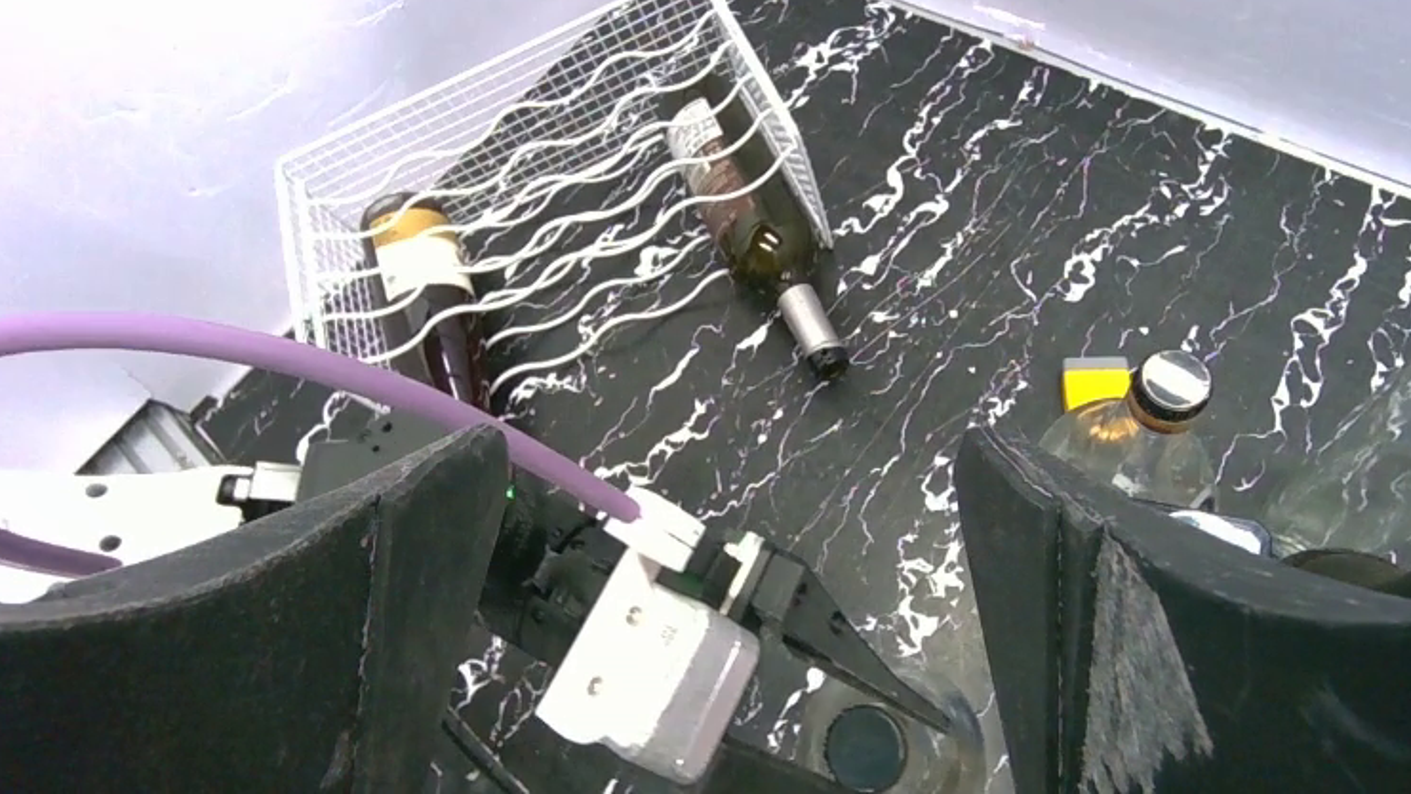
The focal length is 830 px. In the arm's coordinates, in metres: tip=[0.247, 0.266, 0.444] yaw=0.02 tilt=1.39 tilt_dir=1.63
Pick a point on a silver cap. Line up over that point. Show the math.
Silver cap: pixel (1170, 379)
Where the gripper would land: (913, 703)
Gap right in the image ≈ 0.126 m
Gap up in the image ≈ 0.085 m
Image right, in the arm's axes = (cos(yaw), sin(yaw)) = (cos(0.02), sin(0.02)) = (1.000, 0.020)
Image up, in the arm's axes = (-sin(yaw), cos(yaw)) = (-0.020, 1.000)
Move = gap right · image right + gap up · image up = 0.126 · (1.000, 0.020) + 0.085 · (-0.020, 1.000) = (0.124, 0.088) m
New position = tip + move = (0.247, 0.266) + (0.124, 0.088) = (0.371, 0.354) m
Distance to move = √(0.124² + 0.088²) = 0.152 m
Lined up to begin with (within 0.02 m)? 0.152 ≥ 0.02, so no
